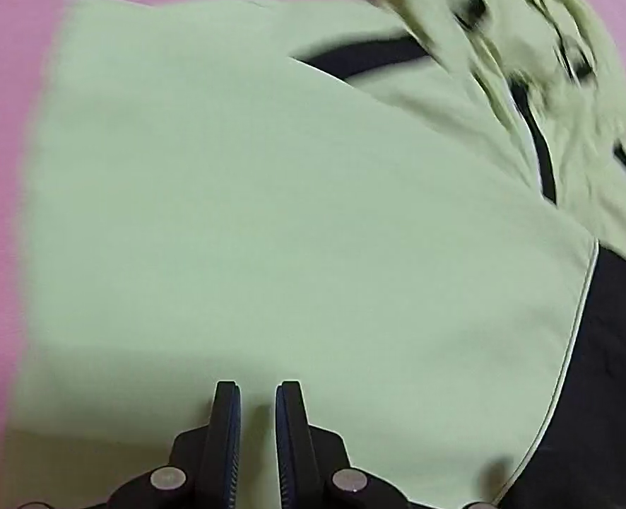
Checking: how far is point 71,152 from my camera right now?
about 15.9 cm

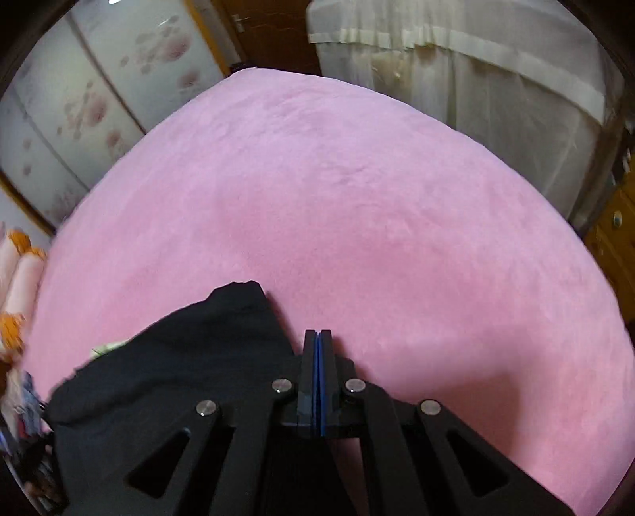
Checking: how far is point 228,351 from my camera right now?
about 13.4 cm

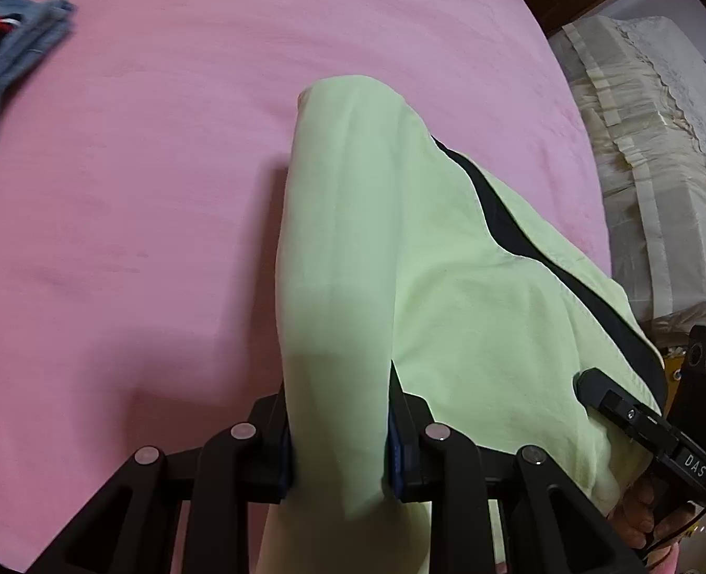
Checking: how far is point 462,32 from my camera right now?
about 42.6 cm

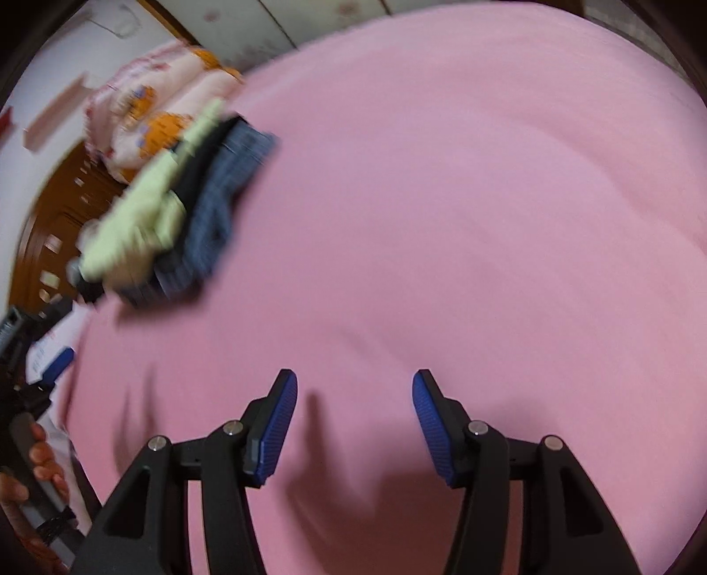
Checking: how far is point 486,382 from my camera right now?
about 12.5 cm

